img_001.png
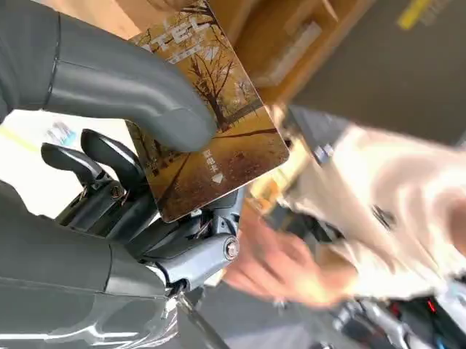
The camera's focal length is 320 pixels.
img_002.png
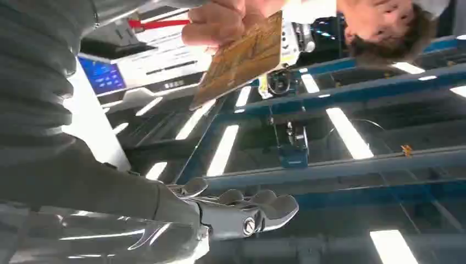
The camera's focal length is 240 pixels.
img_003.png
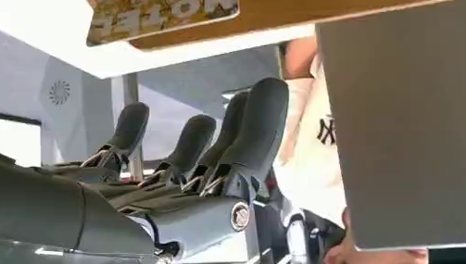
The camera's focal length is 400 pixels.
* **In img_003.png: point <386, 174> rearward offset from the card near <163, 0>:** 12.9 centimeters
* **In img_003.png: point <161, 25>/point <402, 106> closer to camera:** point <161, 25>
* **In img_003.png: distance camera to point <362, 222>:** 25.9 centimeters
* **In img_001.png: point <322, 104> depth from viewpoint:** 43.3 centimeters
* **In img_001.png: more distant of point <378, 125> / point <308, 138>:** point <308, 138>
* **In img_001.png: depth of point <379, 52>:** 41.9 centimeters
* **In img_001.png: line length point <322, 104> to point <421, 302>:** 180.2 centimeters
